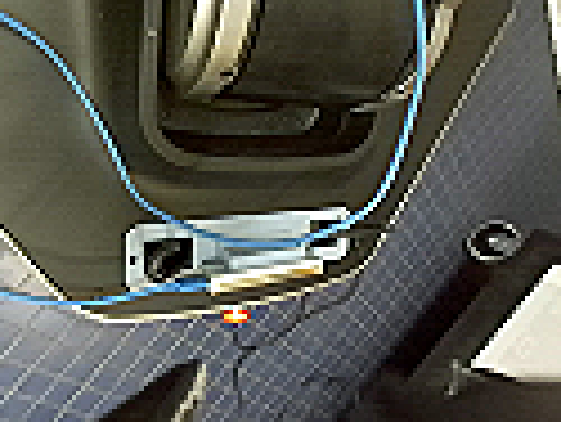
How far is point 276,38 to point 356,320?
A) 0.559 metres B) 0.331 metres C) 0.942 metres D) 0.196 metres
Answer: C)
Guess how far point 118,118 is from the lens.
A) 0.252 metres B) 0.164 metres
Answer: A)
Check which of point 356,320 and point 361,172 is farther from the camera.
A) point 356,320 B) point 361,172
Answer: A)
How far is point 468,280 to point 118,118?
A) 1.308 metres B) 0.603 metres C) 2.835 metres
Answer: A)
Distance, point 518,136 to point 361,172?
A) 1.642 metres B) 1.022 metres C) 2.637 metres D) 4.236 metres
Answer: B)
